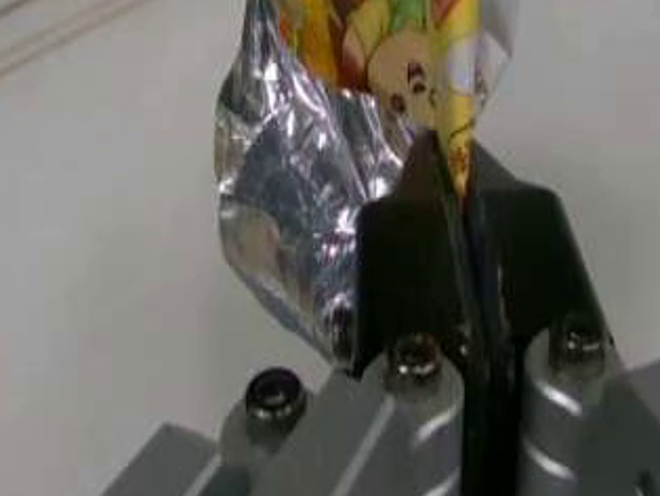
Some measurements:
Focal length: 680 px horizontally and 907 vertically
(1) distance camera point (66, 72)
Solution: About 9.6 in.
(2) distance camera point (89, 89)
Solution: About 9.3 in.
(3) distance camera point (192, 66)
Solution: About 9.0 in.
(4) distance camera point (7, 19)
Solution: About 10.7 in.
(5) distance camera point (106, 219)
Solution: About 8.2 in.
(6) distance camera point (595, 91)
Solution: About 7.0 in.
